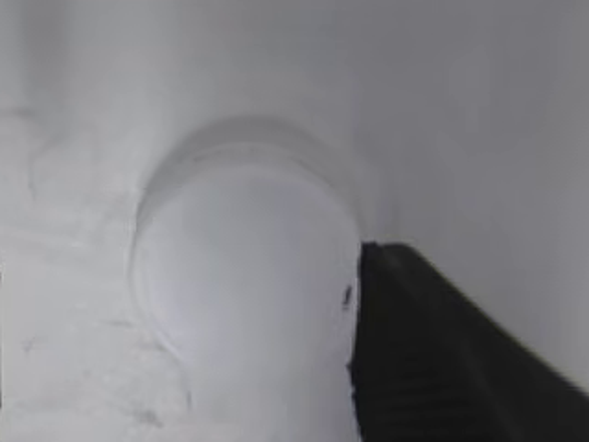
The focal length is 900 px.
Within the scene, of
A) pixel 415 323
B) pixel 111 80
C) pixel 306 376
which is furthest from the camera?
pixel 306 376

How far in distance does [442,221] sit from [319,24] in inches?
1.61

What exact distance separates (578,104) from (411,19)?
1.22 inches

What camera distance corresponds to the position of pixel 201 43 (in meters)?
0.145

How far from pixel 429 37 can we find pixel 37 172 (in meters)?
0.070

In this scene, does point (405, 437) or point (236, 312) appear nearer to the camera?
point (405, 437)

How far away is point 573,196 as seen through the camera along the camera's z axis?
159mm

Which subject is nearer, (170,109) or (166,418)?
(170,109)

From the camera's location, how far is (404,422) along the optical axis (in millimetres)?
105

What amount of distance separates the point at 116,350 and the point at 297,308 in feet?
0.113

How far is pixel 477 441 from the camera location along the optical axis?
85 millimetres

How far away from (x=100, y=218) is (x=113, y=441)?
0.152 ft

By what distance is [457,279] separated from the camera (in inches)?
6.51

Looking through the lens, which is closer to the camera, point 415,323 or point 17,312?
point 415,323

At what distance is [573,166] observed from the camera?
6.19 inches

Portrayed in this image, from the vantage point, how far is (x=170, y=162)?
0.153 meters

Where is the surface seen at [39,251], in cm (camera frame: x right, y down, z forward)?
(-4.5, 0.6, 15.9)

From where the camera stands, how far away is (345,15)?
0.145m

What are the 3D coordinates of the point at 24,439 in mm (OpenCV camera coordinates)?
(-52, 42, 175)

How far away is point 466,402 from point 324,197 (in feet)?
0.236

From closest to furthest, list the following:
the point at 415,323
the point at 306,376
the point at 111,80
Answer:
1. the point at 415,323
2. the point at 111,80
3. the point at 306,376

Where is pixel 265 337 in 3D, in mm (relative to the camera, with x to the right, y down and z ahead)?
(-5, 21, 168)

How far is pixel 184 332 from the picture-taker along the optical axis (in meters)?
0.167
